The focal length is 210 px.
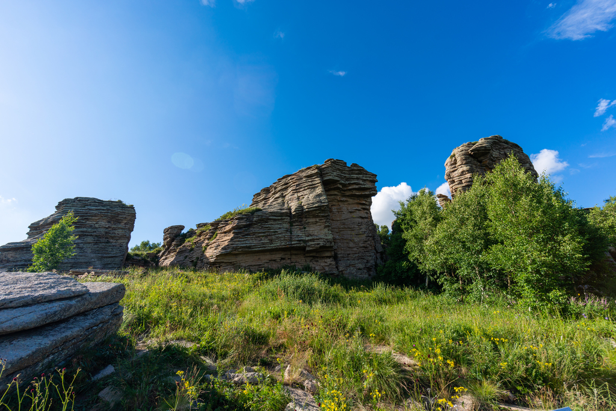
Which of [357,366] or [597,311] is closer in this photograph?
[357,366]

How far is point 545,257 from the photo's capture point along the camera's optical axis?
927cm

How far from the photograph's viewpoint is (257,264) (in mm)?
19062

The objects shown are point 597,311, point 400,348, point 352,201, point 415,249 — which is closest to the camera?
point 400,348

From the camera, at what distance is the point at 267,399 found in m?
3.17

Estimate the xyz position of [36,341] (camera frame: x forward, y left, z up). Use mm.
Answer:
(3215, 4114, -2059)

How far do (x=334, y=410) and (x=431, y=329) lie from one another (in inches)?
144

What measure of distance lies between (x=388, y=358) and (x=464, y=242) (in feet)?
42.4

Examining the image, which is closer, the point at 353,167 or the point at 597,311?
the point at 597,311

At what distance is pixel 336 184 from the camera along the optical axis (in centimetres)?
2205

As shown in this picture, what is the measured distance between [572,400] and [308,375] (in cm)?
424

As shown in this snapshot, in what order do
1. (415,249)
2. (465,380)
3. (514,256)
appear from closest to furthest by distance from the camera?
(465,380) → (514,256) → (415,249)

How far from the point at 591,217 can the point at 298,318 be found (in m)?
26.3

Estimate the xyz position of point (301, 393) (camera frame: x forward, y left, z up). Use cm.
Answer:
(354, 11, -314)

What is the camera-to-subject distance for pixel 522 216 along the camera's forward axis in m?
10.7

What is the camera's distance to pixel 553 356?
4.11 meters

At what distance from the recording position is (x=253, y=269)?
61.8ft

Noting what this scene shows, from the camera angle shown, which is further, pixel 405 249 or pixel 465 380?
pixel 405 249

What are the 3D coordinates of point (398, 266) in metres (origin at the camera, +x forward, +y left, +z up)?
(19.20, -8.19, -5.55)

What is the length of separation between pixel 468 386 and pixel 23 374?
6.88 meters

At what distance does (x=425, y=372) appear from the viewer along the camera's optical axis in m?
4.09

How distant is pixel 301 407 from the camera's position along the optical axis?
10.5ft

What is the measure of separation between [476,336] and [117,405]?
264 inches
